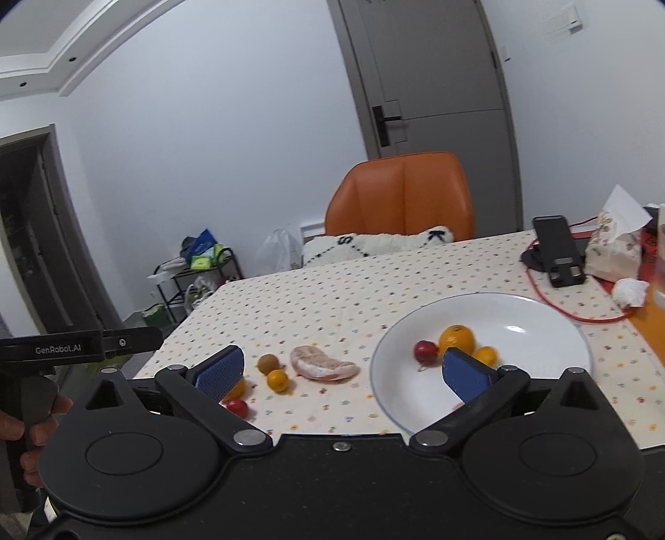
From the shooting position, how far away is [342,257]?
2.909 feet

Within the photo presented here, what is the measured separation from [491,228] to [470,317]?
1.673 meters

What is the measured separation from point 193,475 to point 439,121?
184.3cm

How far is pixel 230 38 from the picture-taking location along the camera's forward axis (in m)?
1.436

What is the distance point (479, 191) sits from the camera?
66.17 inches

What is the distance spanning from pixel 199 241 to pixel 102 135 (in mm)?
1348

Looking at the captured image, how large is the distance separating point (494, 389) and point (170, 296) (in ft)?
8.145

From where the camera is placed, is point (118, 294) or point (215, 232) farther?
point (118, 294)

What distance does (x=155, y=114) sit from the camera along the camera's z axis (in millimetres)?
1685

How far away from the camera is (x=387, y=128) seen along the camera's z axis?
160.4 centimetres

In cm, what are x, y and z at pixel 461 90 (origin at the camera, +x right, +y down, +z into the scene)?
(67.5, -104.1, 144.1)

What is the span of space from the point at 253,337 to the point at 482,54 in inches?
73.51

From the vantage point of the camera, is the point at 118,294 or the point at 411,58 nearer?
the point at 411,58

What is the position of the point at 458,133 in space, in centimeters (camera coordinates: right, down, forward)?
(66.5, -80.7, 155.2)

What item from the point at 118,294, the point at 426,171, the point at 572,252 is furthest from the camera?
the point at 118,294

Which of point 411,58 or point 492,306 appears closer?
point 492,306

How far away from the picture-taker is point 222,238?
6.664 ft

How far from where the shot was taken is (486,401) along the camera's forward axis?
0.225ft

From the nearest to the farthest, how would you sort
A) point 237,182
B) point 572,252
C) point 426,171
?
point 572,252 → point 426,171 → point 237,182

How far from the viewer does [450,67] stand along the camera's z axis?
54.70 inches

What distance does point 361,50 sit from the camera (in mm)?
1415

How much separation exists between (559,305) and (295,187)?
1.705m

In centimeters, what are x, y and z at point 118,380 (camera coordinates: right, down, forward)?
(-6.5, 3.1, 6.9)
